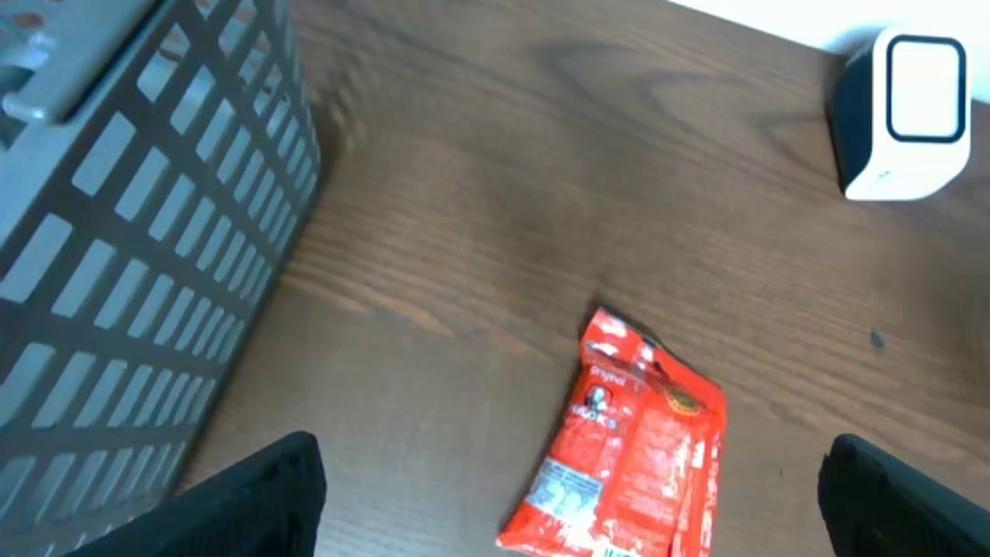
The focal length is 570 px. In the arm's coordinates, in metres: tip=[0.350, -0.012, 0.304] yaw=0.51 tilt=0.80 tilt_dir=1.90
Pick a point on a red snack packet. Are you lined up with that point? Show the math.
Red snack packet: at (617, 512)
Spot straight below the gripper: (481, 459)
Error right in the image ≈ 0.086 m
Error up in the image ≈ -0.031 m
Image right, in the arm's axes = (cos(yaw), sin(yaw)) = (cos(0.51), sin(0.51)) = (0.873, 0.488)
Image up, in the arm's axes = (-sin(yaw), cos(yaw)) = (-0.488, 0.873)
Move = error right × image right + error up × image up = 0.086 × (0.873, 0.488) + (-0.031) × (-0.488, 0.873) = (0.090, 0.015) m
New position = tip + move = (0.350, -0.012) + (0.090, 0.015) = (0.440, 0.003) m
Distance to move = √(0.090² + 0.015²) = 0.091 m
Lined up (within 0.02 m)? 0.091 ≥ 0.02, so no
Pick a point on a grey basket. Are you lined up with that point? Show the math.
Grey basket: at (162, 157)
Spot straight below the gripper: (481, 459)
Error right in the image ≈ -0.127 m
Error up in the image ≈ 0.101 m
Image right, in the arm's axes = (cos(yaw), sin(yaw)) = (cos(0.51), sin(0.51)) = (0.873, 0.488)
Image up, in the arm's axes = (-sin(yaw), cos(yaw)) = (-0.488, 0.873)
Move = error right × image right + error up × image up = -0.127 × (0.873, 0.488) + 0.101 × (-0.488, 0.873) = (-0.160, 0.026) m
New position = tip + move = (0.350, -0.012) + (-0.160, 0.026) = (0.190, 0.014) m
Distance to move = √((-0.160)² + 0.026²) = 0.162 m
Lined up (within 0.02 m)? 0.162 ≥ 0.02, so no
